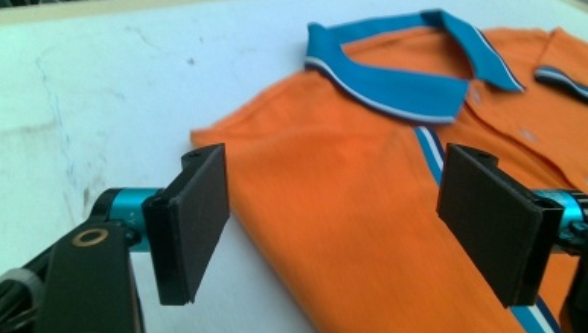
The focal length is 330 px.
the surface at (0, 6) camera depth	43 inches
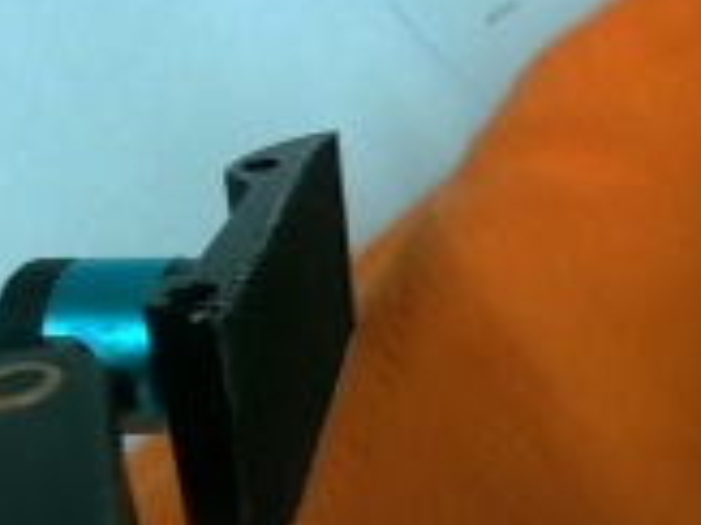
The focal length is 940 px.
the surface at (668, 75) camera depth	5 inches
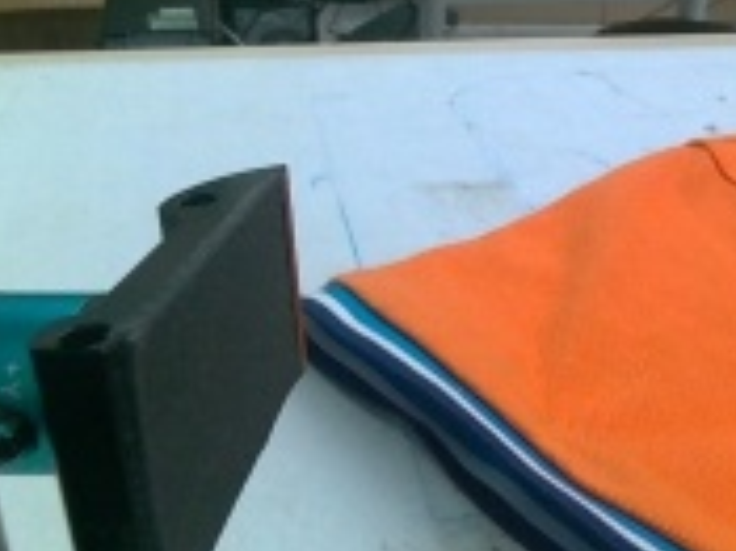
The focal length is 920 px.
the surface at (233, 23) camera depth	66 inches
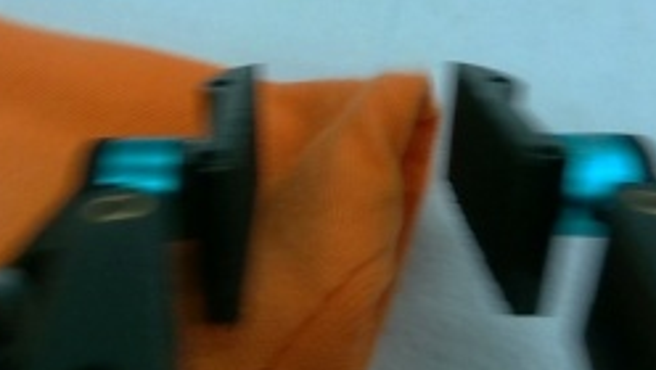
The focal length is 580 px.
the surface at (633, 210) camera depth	3 inches
